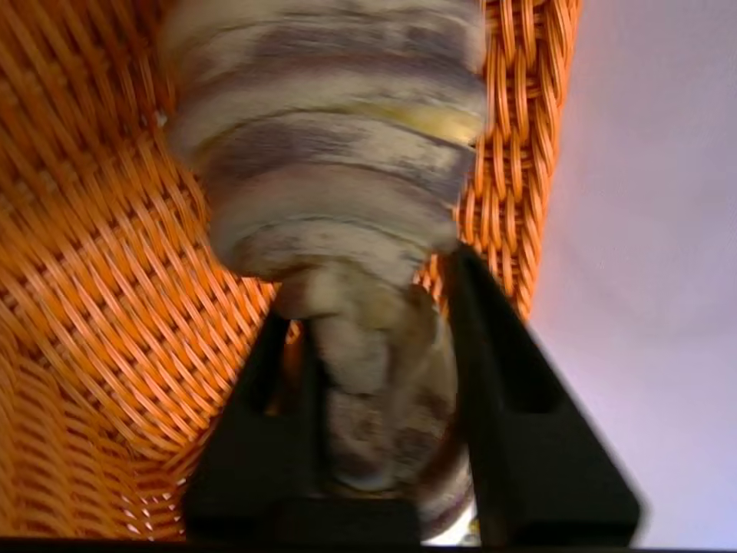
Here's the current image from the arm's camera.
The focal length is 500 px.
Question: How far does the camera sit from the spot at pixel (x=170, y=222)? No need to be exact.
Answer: 15cm

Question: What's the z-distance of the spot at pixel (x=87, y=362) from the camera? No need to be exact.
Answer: 15cm

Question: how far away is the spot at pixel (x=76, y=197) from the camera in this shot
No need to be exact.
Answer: 13cm

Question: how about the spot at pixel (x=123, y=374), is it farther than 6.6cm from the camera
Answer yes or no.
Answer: yes

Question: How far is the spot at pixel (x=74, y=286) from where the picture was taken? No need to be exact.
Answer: 14cm

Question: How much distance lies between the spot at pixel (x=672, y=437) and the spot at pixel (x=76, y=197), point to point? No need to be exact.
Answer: 33cm

